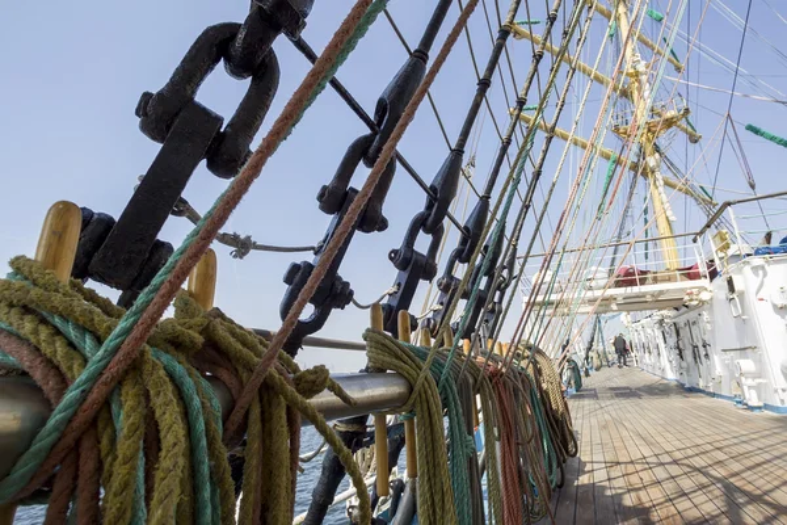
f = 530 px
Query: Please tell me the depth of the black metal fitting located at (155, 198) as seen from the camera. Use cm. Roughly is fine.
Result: Roughly 77 cm from the viewpoint.
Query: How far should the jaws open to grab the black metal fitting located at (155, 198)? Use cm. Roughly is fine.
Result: About 6 cm, judging by the image.
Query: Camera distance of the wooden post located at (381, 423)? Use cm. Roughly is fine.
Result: 105 cm.
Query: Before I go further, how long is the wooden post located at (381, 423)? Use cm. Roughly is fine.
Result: 38 cm, roughly.
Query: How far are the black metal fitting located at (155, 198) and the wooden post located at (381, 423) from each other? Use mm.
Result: ~589 mm
